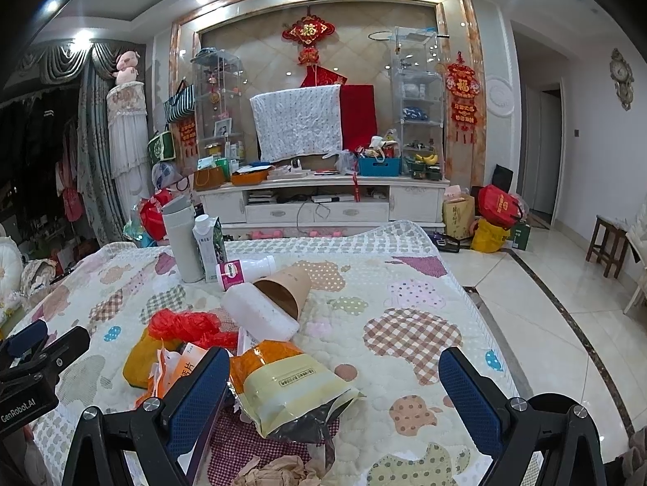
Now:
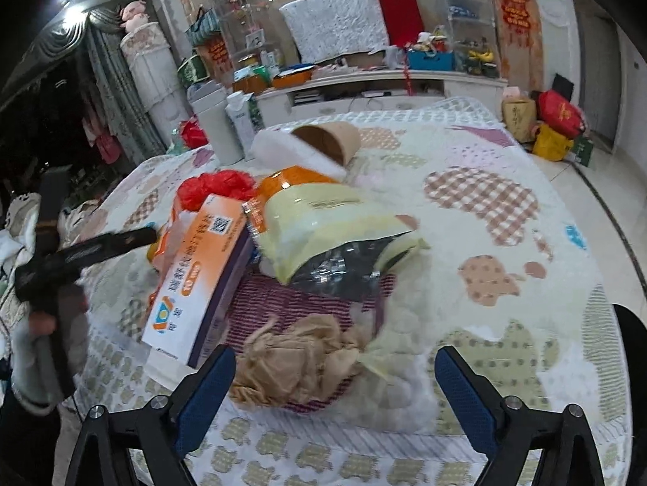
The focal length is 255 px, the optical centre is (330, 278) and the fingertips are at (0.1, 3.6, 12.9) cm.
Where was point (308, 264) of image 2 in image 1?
[280, 427]
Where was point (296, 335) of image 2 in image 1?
[275, 470]
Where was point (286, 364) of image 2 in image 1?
out of view
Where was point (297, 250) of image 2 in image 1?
[272, 418]
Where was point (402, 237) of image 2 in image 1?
[345, 393]
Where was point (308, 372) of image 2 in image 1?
out of view
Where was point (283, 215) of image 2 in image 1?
[261, 391]
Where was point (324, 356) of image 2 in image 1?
[295, 481]
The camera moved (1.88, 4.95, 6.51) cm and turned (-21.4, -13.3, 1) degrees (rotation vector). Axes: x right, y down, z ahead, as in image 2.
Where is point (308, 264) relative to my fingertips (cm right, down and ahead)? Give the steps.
Same point in image 1: (280, 427)
Lens distortion: too large to triangulate
Depth ≈ 13.7 cm
Right of the camera = (x - centre x) · depth / focal length = (308 - 330) · 13.7 / 255 = -1.2 cm
Down from the camera = (y - centre y) · depth / focal length = (264 - 278) · 13.7 / 255 = -0.8 cm
Offset = (right, down, depth) - fingertips = (-1.2, -0.8, 13.7) - (0.1, 3.6, 12.9) = (-1.3, -4.4, 0.8) cm
Between the fingers? no
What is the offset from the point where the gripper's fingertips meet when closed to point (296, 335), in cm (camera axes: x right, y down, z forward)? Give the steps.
Same point in image 1: (275, 470)
Lens distortion: too large to triangulate
Depth ≈ 13.3 cm
Right of the camera = (x - centre x) · depth / focal length = (296 - 330) · 13.3 / 255 = -1.8 cm
Down from the camera = (y - centre y) · depth / focal length = (335 - 278) · 13.3 / 255 = 3.0 cm
Offset = (right, down, depth) - fingertips = (-1.8, 3.0, 13.3) - (0.1, 3.6, 12.9) = (-1.9, -0.6, 0.4) cm
Between the fingers? maybe
